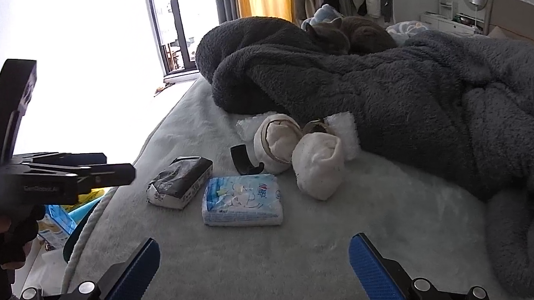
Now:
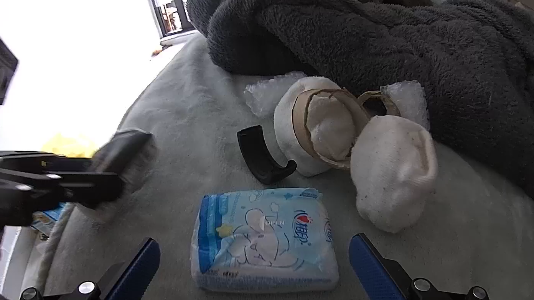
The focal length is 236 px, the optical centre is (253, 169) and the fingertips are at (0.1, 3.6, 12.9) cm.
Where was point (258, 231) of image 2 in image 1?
[239, 192]
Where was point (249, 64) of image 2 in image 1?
[240, 104]
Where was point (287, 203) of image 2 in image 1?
[256, 180]
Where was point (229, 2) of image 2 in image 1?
[228, 60]
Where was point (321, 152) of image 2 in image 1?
[278, 156]
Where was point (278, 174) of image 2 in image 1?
[253, 169]
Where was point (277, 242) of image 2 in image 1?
[248, 196]
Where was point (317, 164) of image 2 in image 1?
[278, 165]
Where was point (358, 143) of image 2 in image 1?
[296, 148]
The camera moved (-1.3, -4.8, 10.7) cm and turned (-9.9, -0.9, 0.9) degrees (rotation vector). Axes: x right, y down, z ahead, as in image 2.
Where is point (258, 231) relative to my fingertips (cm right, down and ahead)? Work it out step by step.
In image 1: (239, 192)
Lens distortion: small
Corrected for the turn = (239, 192) rotated by (9.9, 0.9, -0.9) degrees = (243, 151)
Parallax in y = 151 - 231 = -80 px
Pixels from centre = 151 - 169 = -18 px
Depth = (focal length * move down - pixels from centre * move ahead) / parallax = (236 * (-4.8) - (-18) * 10.7) / (-80) = (-1132.8 - (-192.6)) / (-80) = -940.2 / (-80) = 11.8 cm
Right of the camera = (x - centre x) * depth / focal length = (258 - 253) * 11.8 / 236 = 0.2 cm
Down from the camera = (y - centre y) * depth / focal length = (231 - 169) * 11.8 / 236 = 3.1 cm
Offset = (right, down, depth) - fingertips = (0.2, 3.1, 11.8) - (0.1, 3.6, 12.9) = (0.1, -0.5, -1.1) cm
Is that point where the fingertips would close? yes
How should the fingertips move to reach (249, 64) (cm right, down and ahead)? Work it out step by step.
In image 1: (240, 104)
Lens distortion: small
Corrected for the turn = (240, 104) rotated by (9.9, 0.9, -0.9) degrees = (242, 58)
Parallax in x = 242 - 249 = -7 px, too small to triangulate
Estimated depth ≈ 28.0 cm
Right of the camera ≈ -0.6 cm
Down from the camera ≈ -13.4 cm
Offset = (right, down, depth) - fingertips = (-0.6, -13.4, 28.0) - (0.1, 3.6, 12.9) = (-0.7, -17.0, 15.1) cm
Is that point where the fingertips would close? no
